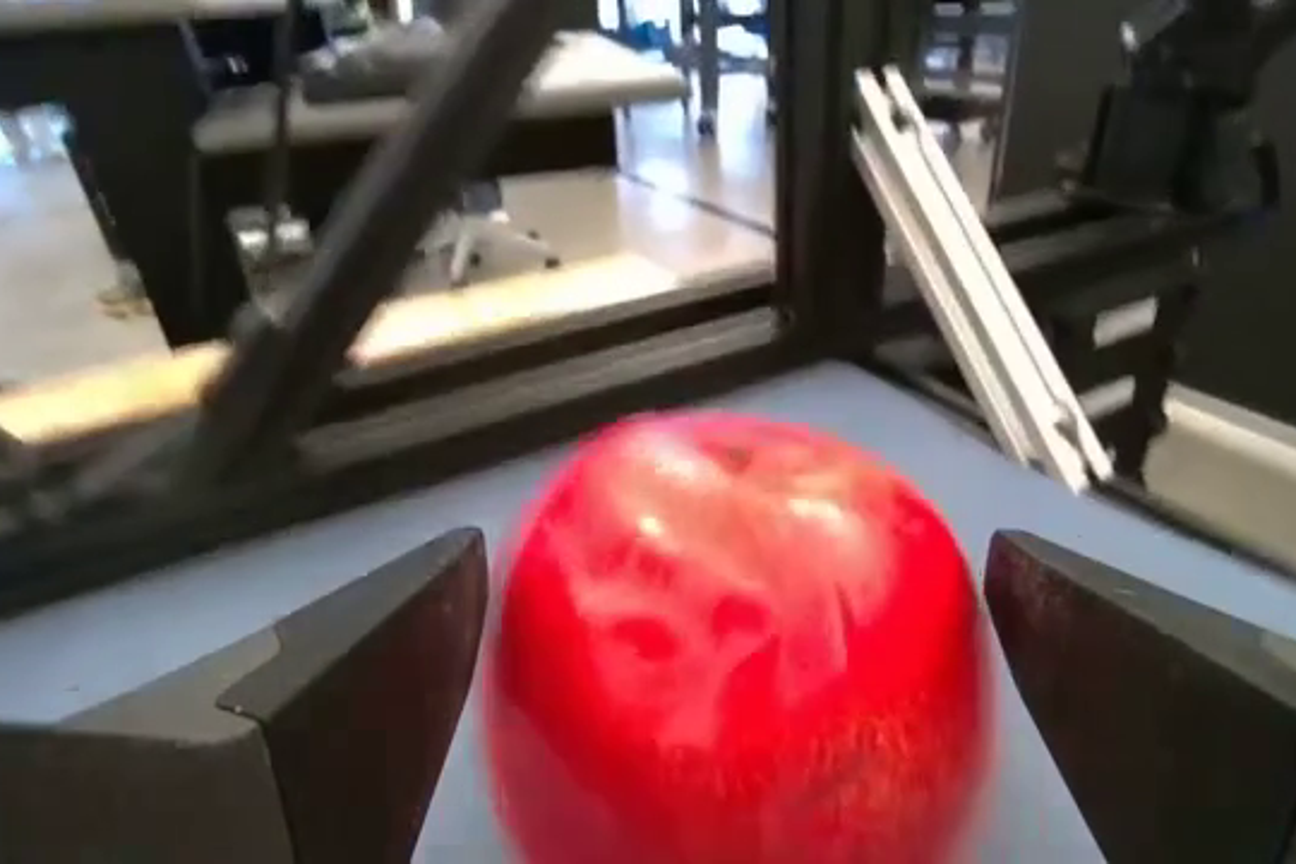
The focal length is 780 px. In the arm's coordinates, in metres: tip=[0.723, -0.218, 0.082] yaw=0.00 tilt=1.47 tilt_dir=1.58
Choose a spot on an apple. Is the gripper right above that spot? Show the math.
Apple: pixel (740, 634)
Spot straight below the gripper: (733, 575)
Error right in the picture: about -0.001 m
Error up in the picture: about -0.020 m
Picture right, in the arm's axes = (cos(yaw), sin(yaw)) = (cos(0.00), sin(0.00)) = (1.000, 0.000)
Picture up, in the arm's axes = (-sin(yaw), cos(yaw)) = (0.000, 1.000)
Move = error right * picture right + error up * picture up = -0.001 * (1.000, 0.000) + (-0.020) * (0.000, 1.000) = (-0.001, -0.020) m
Goal = tip + move = (0.723, -0.218) + (-0.001, -0.020) = (0.722, -0.238) m
Length of the move = sqrt((-0.001)^2 + (-0.020)^2) = 0.02002 m
Lined up (within 0.02 m)? 0.02002 >= 0.02, so no
